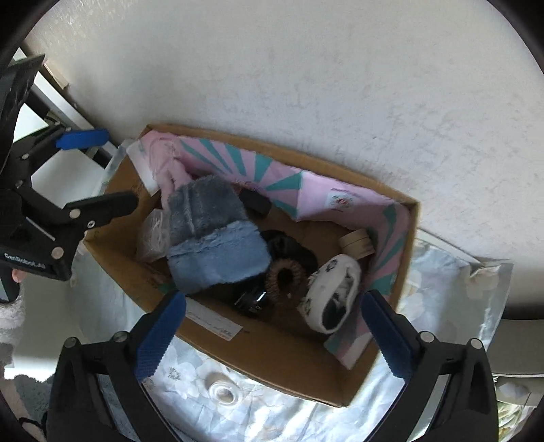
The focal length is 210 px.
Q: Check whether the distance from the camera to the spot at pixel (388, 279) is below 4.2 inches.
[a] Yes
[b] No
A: [b]
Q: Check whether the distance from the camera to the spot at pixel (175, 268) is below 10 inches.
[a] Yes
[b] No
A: [a]
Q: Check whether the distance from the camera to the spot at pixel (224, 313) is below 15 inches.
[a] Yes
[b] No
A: [a]
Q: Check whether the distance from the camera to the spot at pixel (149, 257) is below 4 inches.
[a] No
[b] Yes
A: [a]
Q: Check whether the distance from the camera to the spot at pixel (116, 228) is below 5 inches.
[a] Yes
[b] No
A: [b]
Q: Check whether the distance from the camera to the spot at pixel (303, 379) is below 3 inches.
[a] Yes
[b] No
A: [b]
